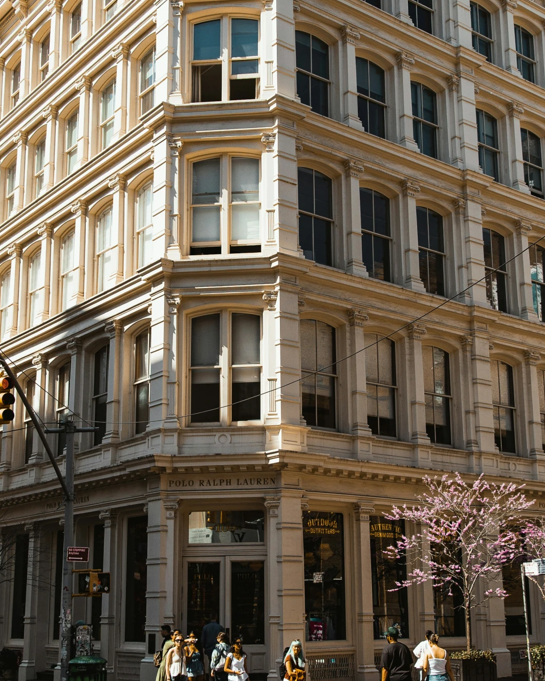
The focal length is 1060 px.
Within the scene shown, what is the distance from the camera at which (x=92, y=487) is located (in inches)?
1126

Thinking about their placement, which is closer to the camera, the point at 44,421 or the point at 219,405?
the point at 219,405

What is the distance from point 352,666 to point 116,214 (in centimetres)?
1359

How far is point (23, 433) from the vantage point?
34.0 meters

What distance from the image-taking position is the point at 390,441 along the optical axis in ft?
93.3

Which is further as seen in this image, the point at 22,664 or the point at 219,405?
the point at 22,664

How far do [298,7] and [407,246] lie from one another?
7393 mm

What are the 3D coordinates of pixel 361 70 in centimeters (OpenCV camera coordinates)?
(262, -796, 3076)

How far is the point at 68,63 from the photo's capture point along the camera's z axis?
33.4m

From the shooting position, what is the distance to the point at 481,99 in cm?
3419

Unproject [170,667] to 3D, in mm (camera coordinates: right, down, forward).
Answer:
(-1959, 6247, 20623)

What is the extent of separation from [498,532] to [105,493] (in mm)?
10696

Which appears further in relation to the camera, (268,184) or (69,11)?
(69,11)

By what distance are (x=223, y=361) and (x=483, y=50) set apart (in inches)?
636

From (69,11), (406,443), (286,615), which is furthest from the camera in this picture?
(69,11)

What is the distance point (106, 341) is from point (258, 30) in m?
9.68

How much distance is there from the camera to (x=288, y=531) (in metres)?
24.8

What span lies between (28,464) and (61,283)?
5745 mm

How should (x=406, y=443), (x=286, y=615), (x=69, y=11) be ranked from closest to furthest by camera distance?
(x=286, y=615) → (x=406, y=443) → (x=69, y=11)

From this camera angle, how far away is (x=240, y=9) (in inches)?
1094

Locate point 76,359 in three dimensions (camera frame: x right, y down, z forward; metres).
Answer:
(-5.81, 0.56, 31.15)

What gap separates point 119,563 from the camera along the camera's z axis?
27745mm

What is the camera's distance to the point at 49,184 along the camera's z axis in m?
34.3
